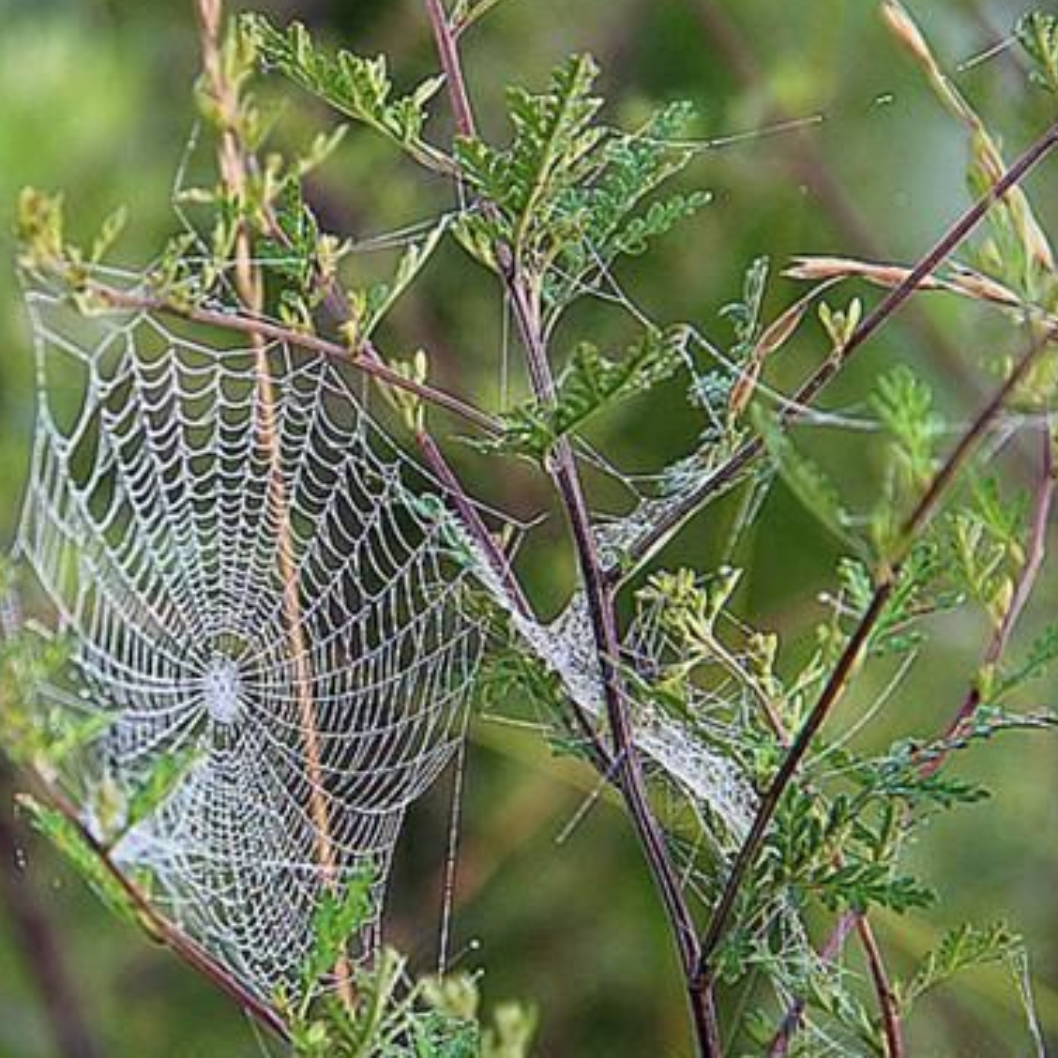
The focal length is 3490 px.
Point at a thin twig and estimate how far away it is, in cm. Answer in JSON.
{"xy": [845, 347], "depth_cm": 79.5}
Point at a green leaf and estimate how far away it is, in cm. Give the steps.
Position in the image: (344, 83)
Edge pixels: (243, 23), (434, 153)
Size in pixels = sqrt((434 - 243)^2 + (153 - 23)^2) = 231 px
Actual size: about 5.4 cm
Depth = focal length * actual size / size in pixels = 3490 * 5.4 / 231 = 81.6 cm
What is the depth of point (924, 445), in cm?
73.0
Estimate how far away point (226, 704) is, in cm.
114.1
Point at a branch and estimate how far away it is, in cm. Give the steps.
Position in the image: (856, 648)
Edge pixels: (699, 974), (1036, 333)
Size in pixels = sqrt((1036 - 699)^2 + (974 - 333)^2) = 724 px
Actual size: about 15.2 cm
Depth = focal length * actual size / size in pixels = 3490 * 15.2 / 724 = 73.3 cm
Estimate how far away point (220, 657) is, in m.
1.191
